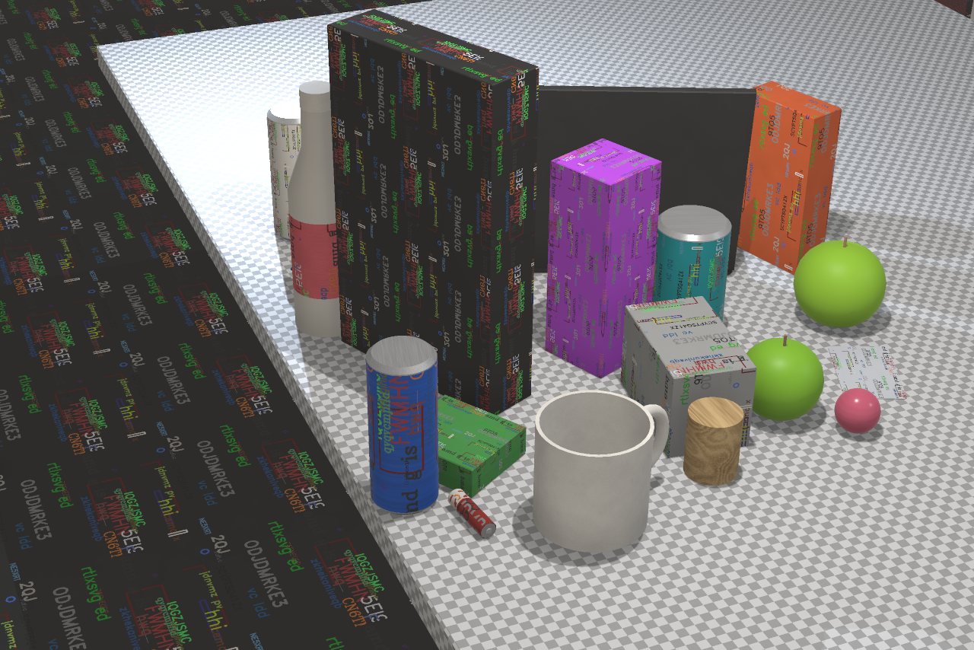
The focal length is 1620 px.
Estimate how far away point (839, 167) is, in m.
1.80
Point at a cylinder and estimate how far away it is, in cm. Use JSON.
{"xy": [713, 441], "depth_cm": 126.4}
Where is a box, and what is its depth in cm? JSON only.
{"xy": [788, 175], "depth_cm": 154.5}
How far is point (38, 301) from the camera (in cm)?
299.1
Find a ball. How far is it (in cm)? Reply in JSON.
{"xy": [857, 410], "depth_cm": 132.6}
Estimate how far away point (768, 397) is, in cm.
133.1
